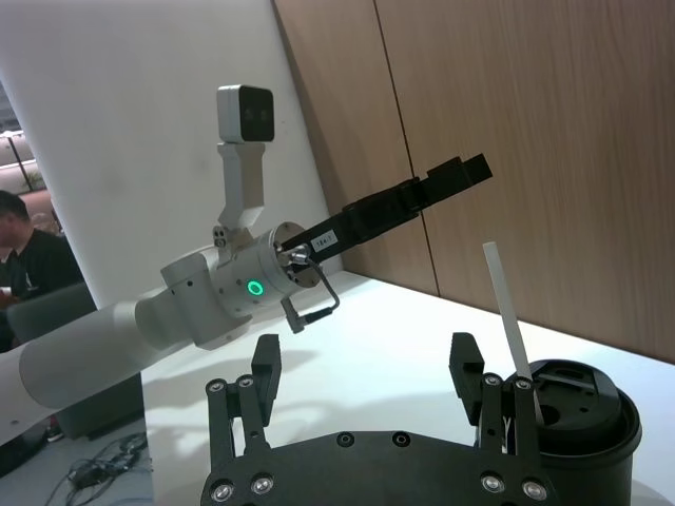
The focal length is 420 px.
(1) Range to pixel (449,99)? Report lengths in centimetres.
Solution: 56 centimetres
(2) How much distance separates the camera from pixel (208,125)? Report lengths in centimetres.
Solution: 84 centimetres
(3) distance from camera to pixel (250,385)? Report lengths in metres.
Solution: 0.14 metres
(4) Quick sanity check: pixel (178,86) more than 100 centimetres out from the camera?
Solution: no
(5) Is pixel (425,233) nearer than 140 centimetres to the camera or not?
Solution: yes
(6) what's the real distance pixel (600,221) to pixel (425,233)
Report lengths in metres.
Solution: 0.31 metres
